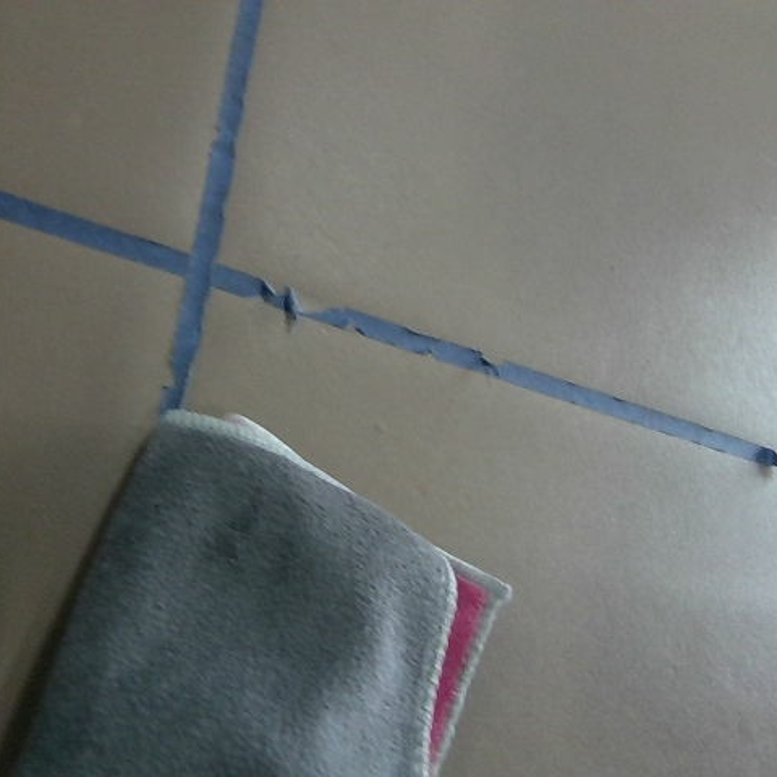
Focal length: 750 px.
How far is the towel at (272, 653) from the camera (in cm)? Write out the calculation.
True span ≈ 13.9 cm
Edge pixels: (83, 579), (452, 724)
Span in pixels = √((452 − 83)² + (724 − 579)²) = 396 px
Distance from the camera = focal length × true span / span in pixels = 750 × 13.9 / 396 = 26.3 cm
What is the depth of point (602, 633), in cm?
31.4
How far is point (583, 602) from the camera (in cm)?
31.3
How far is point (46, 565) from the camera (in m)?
0.226
